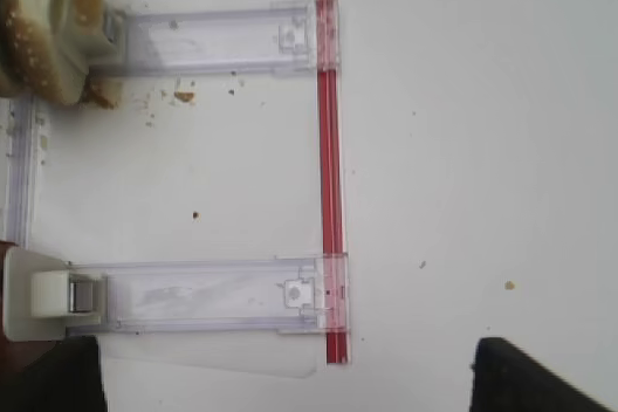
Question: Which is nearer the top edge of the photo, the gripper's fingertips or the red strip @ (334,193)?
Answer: the red strip @ (334,193)

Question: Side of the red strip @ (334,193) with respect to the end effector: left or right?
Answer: right

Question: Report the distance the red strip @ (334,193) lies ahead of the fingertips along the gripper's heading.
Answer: 180 mm

